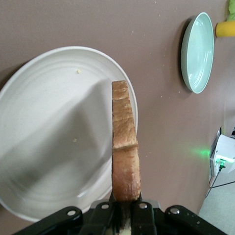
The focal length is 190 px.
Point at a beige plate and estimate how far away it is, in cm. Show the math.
Location: (40, 147)
Edge pixels: (21, 218), (94, 49)
Size in pixels = sqrt((94 - 21)**2 + (218 - 49)**2) = 184 px
Physical size ~ 19.3 cm
Depth = focal length * physical size / size in pixels = 190 * 19.3 / 184 = 19.9 cm
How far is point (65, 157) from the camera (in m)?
0.227
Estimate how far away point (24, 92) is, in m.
0.184
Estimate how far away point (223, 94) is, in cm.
91.4
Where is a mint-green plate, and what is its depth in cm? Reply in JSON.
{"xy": [198, 51], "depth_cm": 52.6}
